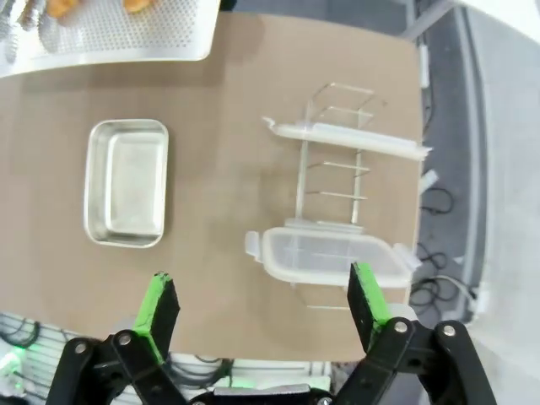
closer one? point [291, 110] / point [482, 47] Answer: point [291, 110]
closer one? point [105, 221] / point [144, 44] Answer: point [144, 44]
What's the distance to point [104, 326] from the camera position? Round it. Answer: approximately 46 cm
depth from camera for point [81, 103]
Round it. Answer: approximately 44 cm
Let me know the depth of point [136, 143]. Round it. Answer: approximately 46 cm
how far away is point [144, 44] from point [291, 110]
Round it. Answer: approximately 24 cm
